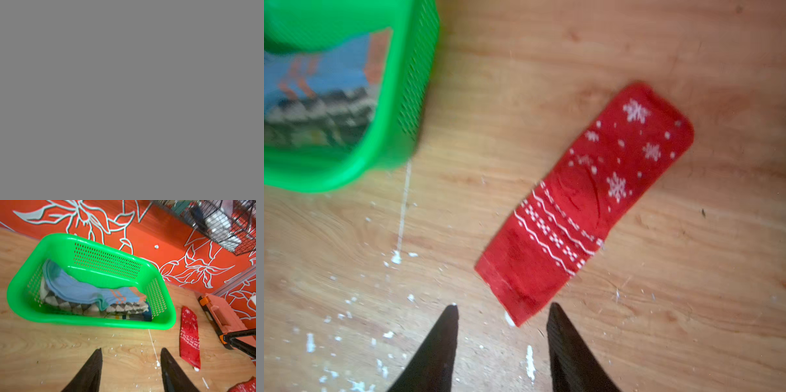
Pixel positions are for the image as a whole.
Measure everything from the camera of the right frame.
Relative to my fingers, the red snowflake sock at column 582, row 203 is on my right.
